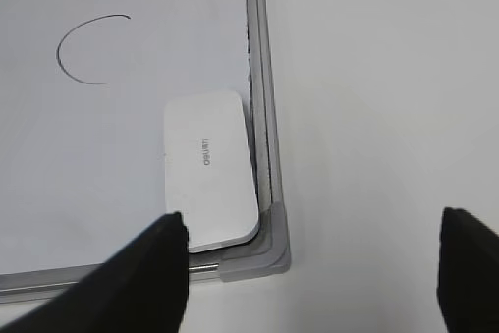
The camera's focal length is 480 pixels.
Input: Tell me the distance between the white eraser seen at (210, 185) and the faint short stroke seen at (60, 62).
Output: Approx. 21.4 centimeters.
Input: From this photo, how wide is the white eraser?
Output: Approx. 5.6 centimeters.
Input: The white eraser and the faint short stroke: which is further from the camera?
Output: The faint short stroke.
